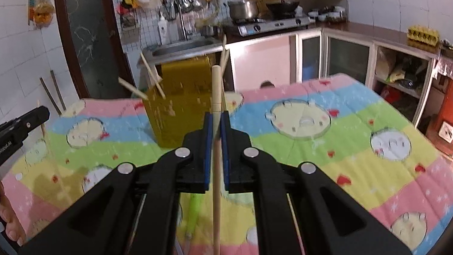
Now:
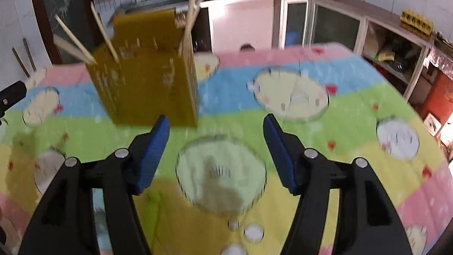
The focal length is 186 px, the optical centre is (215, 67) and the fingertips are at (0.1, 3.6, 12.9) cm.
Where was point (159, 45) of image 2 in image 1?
[198, 87]
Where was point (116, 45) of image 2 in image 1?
[163, 87]
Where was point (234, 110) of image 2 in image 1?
[255, 134]
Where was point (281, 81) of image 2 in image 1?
[292, 110]
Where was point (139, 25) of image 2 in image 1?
[181, 72]
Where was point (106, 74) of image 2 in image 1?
[155, 108]
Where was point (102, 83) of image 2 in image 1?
[153, 115]
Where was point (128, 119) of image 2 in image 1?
[172, 143]
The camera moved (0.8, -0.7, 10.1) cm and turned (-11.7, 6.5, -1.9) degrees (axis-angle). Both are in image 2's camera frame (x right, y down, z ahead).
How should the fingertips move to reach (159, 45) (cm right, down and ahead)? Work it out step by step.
Match in image 1: (198, 87)
Lens distortion: too large to triangulate
Depth: about 28.8 cm
Right of the camera: about -8.9 cm
Down from the camera: about -3.6 cm
Offset = (right, down, depth) - fingertips = (-8.9, -3.6, 28.8) - (0.1, 3.6, 12.9) = (-9.0, -7.2, 15.9) cm
Between the fingers? no
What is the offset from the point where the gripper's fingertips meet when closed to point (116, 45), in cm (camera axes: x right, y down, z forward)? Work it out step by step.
Match in image 1: (163, 87)
Lens distortion: too large to triangulate
Depth: about 28.3 cm
Right of the camera: about -16.7 cm
Down from the camera: about -3.7 cm
Offset = (right, down, depth) - fingertips = (-16.7, -3.7, 28.3) - (0.1, 3.6, 12.9) = (-16.8, -7.3, 15.4) cm
Between the fingers? no
